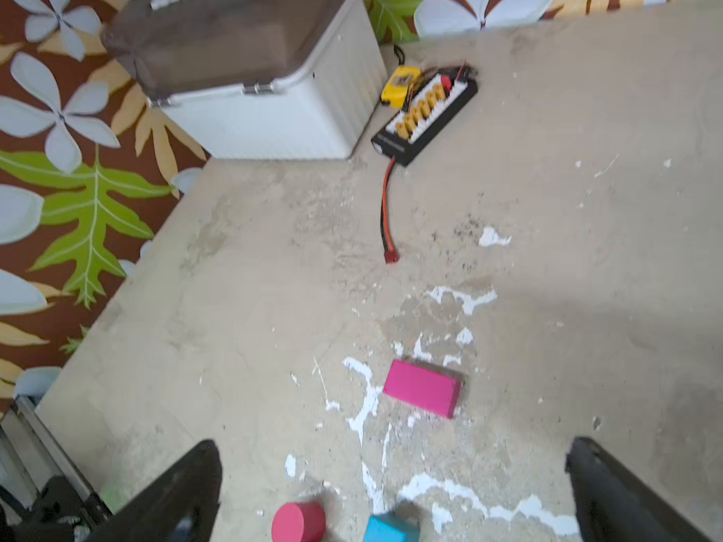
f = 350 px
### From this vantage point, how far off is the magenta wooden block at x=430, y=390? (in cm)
~28.7 centimeters.

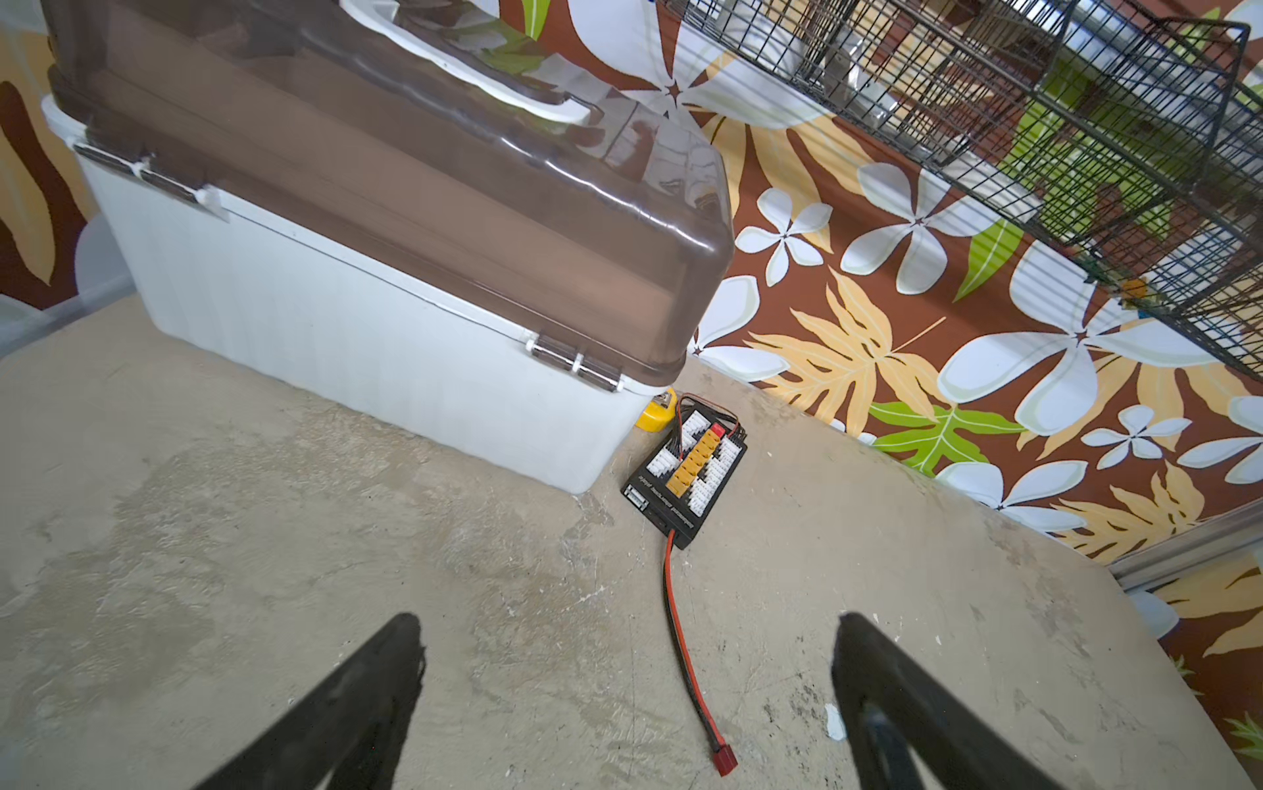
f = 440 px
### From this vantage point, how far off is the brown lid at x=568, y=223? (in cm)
~20.7 centimeters.

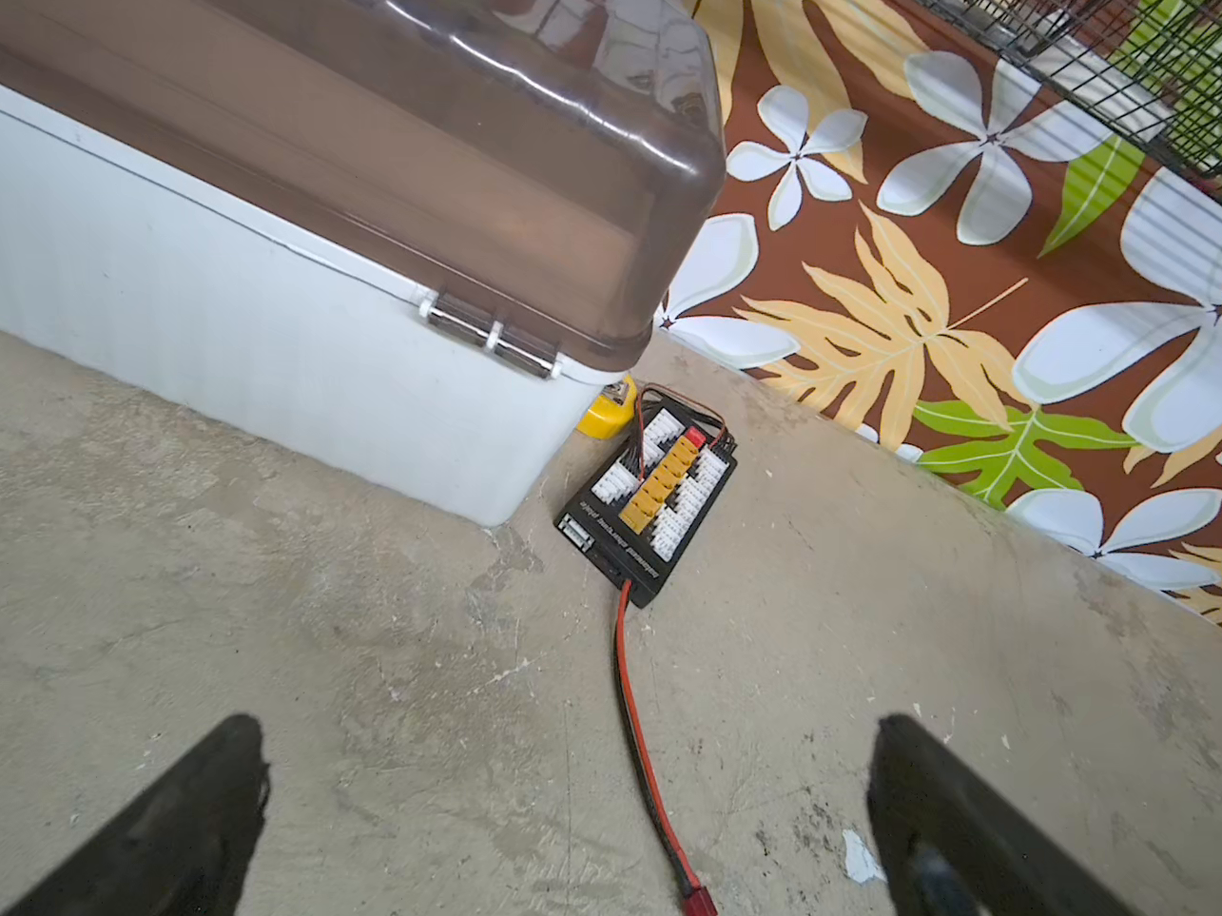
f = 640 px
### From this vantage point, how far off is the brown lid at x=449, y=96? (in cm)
~19.9 centimeters.

